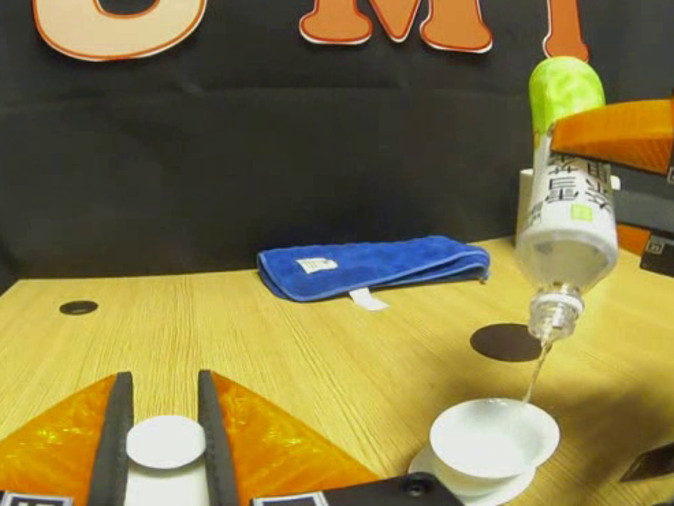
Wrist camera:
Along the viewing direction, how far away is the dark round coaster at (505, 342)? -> 486mm
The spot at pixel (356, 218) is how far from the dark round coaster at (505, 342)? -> 363mm
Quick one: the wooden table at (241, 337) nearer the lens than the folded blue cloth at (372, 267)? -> yes
